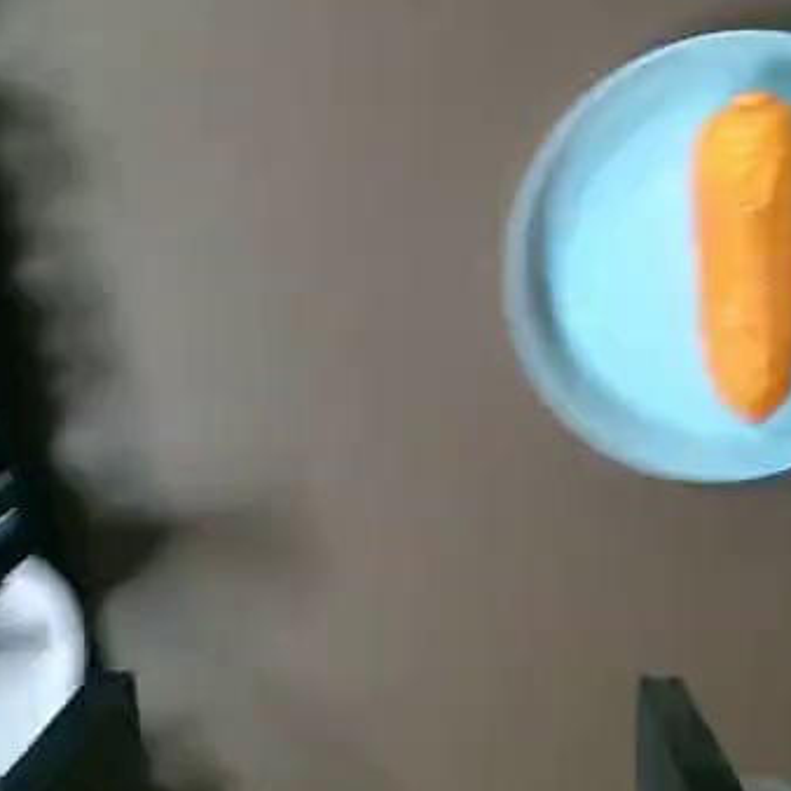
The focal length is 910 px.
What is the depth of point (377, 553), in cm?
42.1
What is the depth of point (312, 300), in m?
0.39
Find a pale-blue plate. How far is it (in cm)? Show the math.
Position in the image: (628, 345)
Endpoints: (734, 31), (734, 480)
Span in pixels = 480 - 31 = 449 px
Actual span: about 18.8 cm
Distance from the camera = focal length * actual span / span in pixels = 910 * 18.8 / 449 = 38.1 cm
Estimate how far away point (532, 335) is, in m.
0.39
